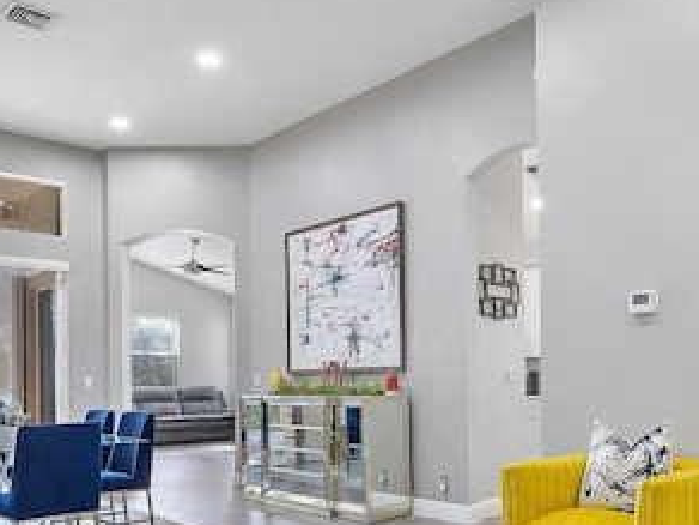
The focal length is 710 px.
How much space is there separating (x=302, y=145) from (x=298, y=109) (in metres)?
0.37

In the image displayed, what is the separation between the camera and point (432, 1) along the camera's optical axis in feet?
16.1

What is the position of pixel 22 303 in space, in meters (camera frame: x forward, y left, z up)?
(7.67, 3.32, -0.48)

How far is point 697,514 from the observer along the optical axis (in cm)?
287

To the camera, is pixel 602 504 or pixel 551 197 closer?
pixel 602 504

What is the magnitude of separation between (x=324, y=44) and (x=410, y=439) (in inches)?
121

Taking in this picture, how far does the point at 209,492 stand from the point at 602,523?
4703 mm

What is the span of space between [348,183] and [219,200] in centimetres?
190

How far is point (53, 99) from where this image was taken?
669 centimetres

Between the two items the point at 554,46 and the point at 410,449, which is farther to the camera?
the point at 410,449

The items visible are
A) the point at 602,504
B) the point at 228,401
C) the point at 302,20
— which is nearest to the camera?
the point at 602,504

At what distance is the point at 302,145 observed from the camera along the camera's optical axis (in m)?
7.12

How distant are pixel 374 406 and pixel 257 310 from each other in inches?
94.6

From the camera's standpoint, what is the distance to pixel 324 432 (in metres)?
5.66

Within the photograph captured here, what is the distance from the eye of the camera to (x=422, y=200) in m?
5.72

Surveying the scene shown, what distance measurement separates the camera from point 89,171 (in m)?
8.00

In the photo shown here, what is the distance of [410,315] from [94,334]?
3.71 meters

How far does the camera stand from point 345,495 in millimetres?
5489

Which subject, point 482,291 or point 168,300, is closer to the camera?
point 482,291

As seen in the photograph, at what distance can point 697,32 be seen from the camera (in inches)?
145

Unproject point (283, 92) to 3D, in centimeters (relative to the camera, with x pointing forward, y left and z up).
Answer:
(650, 53, 142)

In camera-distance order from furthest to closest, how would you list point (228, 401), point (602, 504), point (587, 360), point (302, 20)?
point (228, 401) → point (302, 20) → point (587, 360) → point (602, 504)

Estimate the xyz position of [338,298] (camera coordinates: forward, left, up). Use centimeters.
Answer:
(638, 7, -35)
